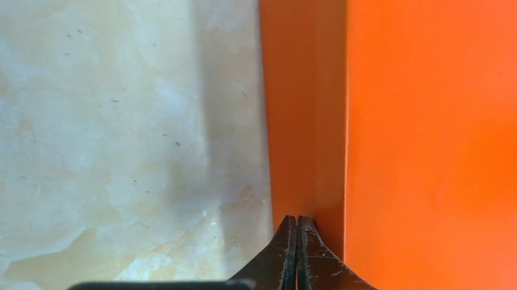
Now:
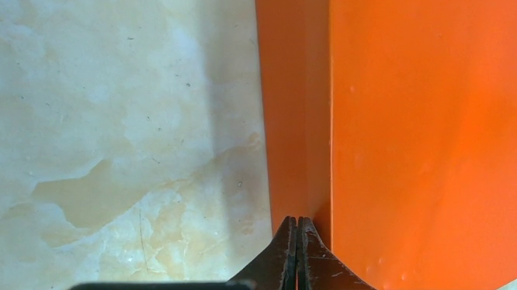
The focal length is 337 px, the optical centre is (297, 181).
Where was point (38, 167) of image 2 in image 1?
[12, 245]
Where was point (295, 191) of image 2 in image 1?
hidden
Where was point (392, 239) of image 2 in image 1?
out of view
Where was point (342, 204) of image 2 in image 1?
hidden
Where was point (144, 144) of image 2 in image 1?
[131, 209]
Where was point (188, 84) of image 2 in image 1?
[177, 143]
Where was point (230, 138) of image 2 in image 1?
[223, 194]
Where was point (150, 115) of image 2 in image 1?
[136, 179]
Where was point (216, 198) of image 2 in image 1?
[209, 257]
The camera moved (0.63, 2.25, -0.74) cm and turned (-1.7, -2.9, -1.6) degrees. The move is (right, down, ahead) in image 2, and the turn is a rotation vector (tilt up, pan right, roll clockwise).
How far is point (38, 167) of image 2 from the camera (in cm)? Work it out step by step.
In image 1: (12, 245)
Lens distortion: small
Corrected for the turn = (12, 245) rotated by (1.7, 2.9, 1.6) degrees = (40, 225)
Shift in y = 225 − 167 = 58 px
Pixels from centre = 225 − 181 = 44 px
Depth = (focal length × move down − pixels from centre × move ahead) / shift = (337 × 2.25 − 44 × (-0.74)) / 58 = (758.25 − (-32.56)) / 58 = 790.81 / 58 = 13.6 cm
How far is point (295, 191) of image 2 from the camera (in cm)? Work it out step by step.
In image 1: hidden, so can't triangulate
Depth ≈ 15.6 cm
